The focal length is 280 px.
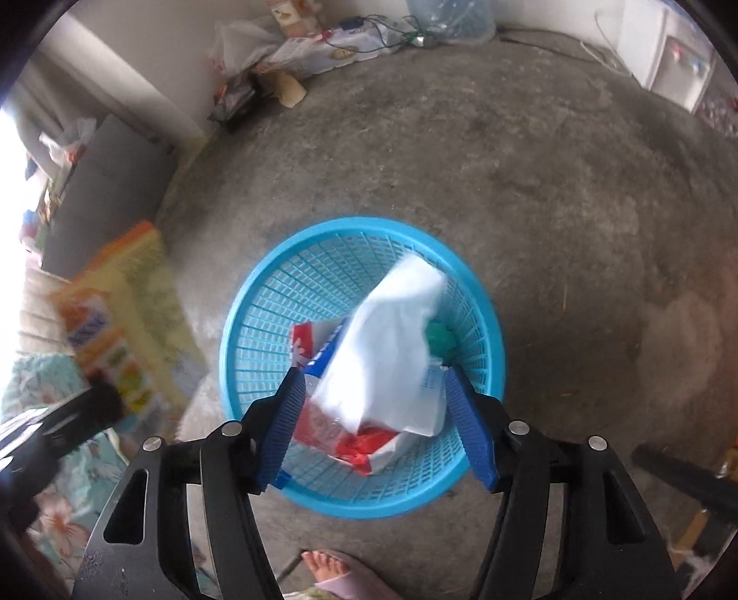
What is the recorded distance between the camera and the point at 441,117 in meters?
0.535

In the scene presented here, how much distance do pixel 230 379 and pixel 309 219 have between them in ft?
1.274

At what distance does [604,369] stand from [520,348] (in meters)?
0.154

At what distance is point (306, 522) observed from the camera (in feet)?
1.294

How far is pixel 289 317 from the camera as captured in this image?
0.310m

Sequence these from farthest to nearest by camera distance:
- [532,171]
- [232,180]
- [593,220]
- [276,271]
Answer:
[232,180], [532,171], [593,220], [276,271]

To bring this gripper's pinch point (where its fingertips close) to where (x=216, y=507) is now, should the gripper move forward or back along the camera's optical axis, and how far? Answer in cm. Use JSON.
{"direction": "back", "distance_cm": 8.3}

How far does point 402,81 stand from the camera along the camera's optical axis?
608mm

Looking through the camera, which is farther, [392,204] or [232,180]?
[232,180]

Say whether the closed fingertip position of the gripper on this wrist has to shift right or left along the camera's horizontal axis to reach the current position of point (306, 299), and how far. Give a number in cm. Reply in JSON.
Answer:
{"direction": "left", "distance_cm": 8.1}

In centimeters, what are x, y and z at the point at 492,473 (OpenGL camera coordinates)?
(3.2, -4.7, -6.4)

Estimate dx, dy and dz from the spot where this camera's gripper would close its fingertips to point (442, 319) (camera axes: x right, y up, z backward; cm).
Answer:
(6.3, 2.1, -14.4)

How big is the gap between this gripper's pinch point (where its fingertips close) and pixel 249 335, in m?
0.199

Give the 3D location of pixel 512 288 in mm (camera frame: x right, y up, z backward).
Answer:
(210, 23, -404)

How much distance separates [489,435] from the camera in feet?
0.245

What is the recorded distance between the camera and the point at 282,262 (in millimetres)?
289

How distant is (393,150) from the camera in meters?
0.539

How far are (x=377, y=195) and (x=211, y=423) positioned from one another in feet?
1.923

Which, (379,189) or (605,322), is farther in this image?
(379,189)

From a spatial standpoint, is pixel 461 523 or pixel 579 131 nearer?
pixel 461 523

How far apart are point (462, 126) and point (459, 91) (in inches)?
5.95

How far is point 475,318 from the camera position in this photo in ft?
0.678

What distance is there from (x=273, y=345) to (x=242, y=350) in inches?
1.51

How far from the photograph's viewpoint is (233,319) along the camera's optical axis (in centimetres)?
26.2

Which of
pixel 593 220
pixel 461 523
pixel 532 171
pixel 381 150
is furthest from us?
pixel 381 150

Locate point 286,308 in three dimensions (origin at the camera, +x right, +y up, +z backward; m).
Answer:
(-0.102, -0.006, -0.307)

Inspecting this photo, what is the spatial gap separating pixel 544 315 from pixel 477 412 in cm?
36.9
